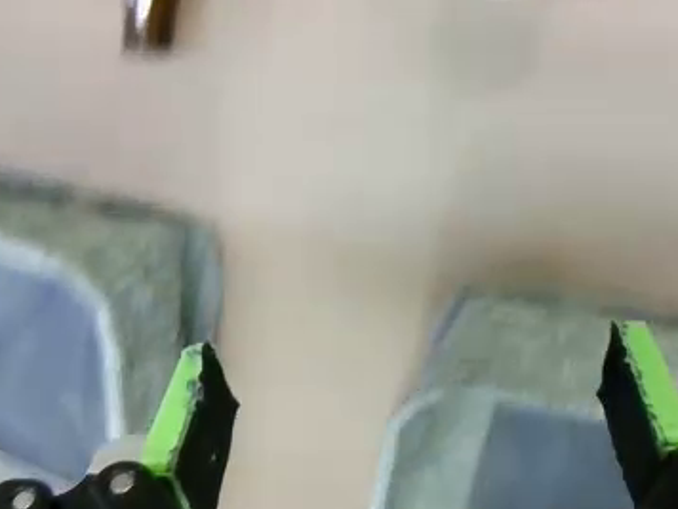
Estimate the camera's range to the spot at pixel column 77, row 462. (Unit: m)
About 0.410 meters from the camera.
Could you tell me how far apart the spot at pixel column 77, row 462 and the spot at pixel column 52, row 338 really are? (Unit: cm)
Roughly 8.3 centimeters in a straight line.
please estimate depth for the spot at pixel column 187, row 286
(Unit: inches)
It's about 13.8 inches away.
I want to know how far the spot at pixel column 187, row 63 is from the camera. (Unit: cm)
34.3 centimeters.
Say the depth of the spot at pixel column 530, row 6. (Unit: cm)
Close to 29.4 centimeters.
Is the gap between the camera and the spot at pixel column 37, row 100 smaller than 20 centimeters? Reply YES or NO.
NO
